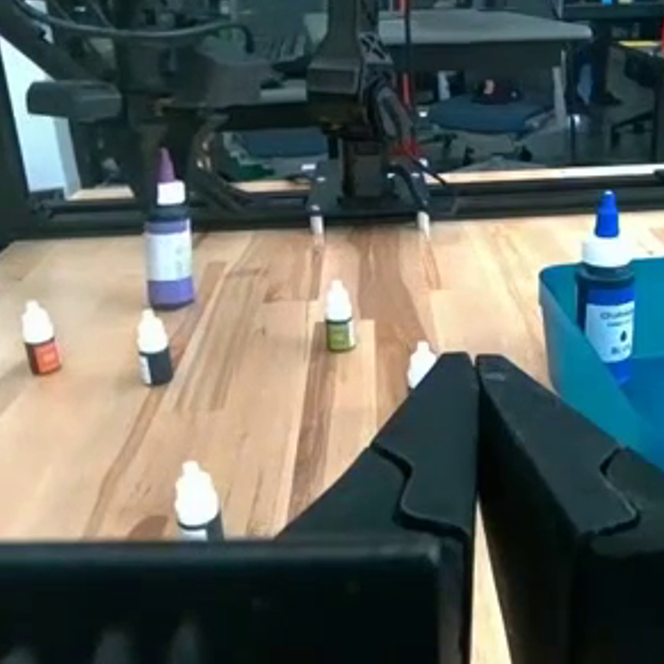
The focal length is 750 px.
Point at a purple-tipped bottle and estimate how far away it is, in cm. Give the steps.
Pixel: (165, 229)
Opposite edges: (163, 149), (171, 308)
Size in pixels = √((171 − 163)² + (308 − 149)²) = 159 px
Physical size ≈ 12.4 cm
Distance from the camera = focal length × physical size / size in pixels = 750 × 12.4 / 159 = 58.5 cm
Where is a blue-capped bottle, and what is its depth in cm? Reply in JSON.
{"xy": [608, 277], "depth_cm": 42.7}
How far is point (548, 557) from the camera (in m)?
0.068
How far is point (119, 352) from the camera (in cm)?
52.3
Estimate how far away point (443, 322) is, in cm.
54.8
